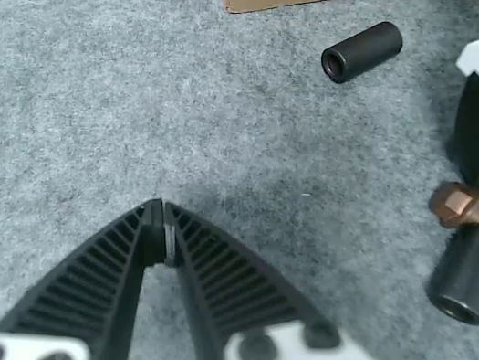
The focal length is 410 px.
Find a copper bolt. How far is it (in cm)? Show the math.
Position in the image: (456, 204)
Endpoints: (456, 183), (456, 227)
Apparent size = 227 − 183 = 44 px
Actual size ≈ 1.8 cm
Distance = focal length × actual size ÷ apparent size = 410 × 1.8 ÷ 44 = 16.8 cm
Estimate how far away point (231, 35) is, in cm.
21.5
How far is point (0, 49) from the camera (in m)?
0.21
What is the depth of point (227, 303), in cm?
8.6
